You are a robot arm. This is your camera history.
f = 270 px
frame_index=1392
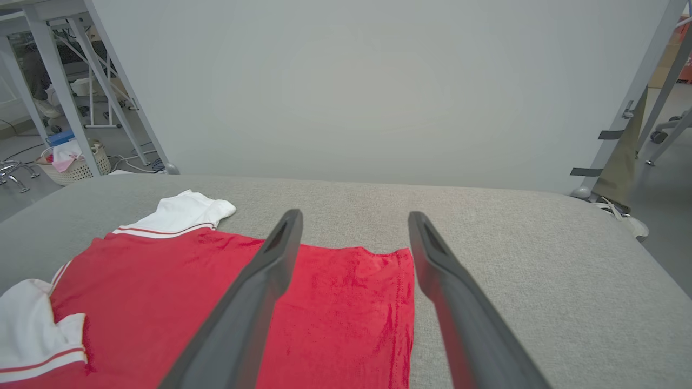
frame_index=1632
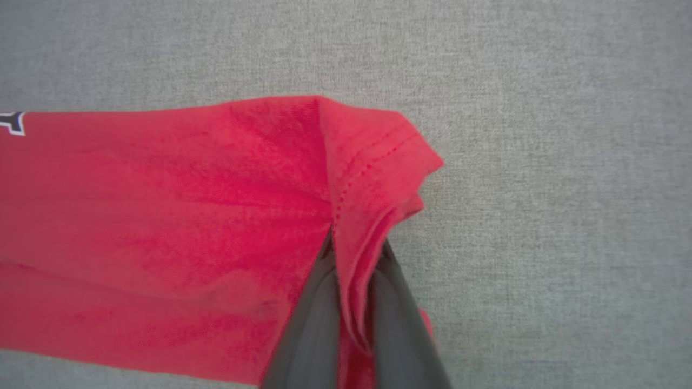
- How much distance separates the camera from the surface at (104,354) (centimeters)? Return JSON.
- {"estimate_cm": 13.2}
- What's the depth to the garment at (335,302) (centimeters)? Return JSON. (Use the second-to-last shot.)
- {"estimate_cm": 27.7}
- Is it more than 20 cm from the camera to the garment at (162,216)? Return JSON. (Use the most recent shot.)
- {"estimate": false}
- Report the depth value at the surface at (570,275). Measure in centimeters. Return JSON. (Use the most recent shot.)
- {"estimate_cm": 11.3}
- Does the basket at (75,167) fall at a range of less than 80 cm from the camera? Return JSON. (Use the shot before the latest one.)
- {"estimate": false}
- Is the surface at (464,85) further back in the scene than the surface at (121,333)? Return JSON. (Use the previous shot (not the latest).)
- {"estimate": true}
